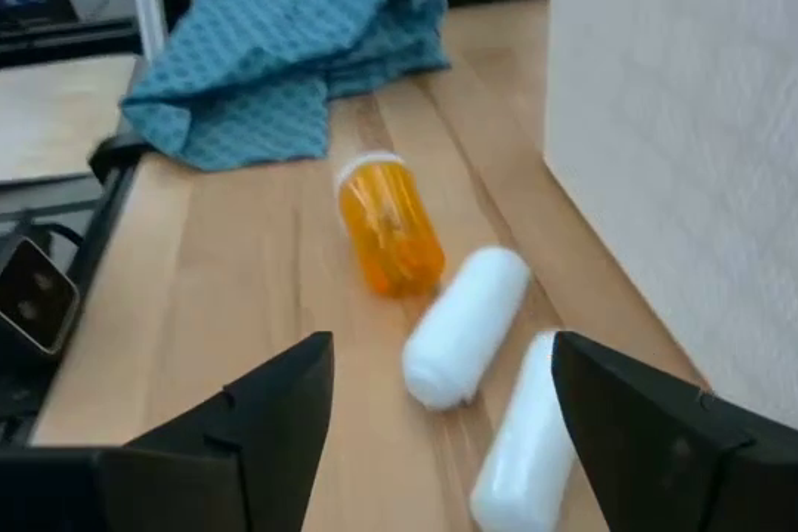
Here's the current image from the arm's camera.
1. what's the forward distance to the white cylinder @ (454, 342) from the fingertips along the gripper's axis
0.067 metres
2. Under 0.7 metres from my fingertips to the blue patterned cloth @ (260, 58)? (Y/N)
Y
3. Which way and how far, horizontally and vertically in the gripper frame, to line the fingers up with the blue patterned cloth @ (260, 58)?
left by 0.112 metres, then up by 0.079 metres
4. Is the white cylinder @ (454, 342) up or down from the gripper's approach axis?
down
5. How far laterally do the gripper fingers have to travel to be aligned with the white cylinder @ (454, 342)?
right by 0.012 metres
